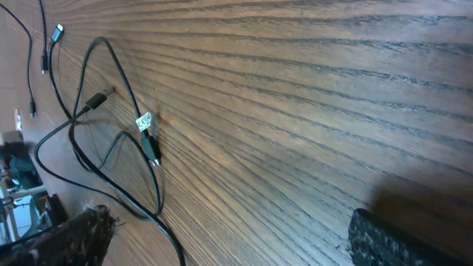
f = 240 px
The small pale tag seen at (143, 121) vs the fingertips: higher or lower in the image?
higher
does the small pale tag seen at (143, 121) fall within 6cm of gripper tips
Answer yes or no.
no
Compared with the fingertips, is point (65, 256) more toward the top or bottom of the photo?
bottom
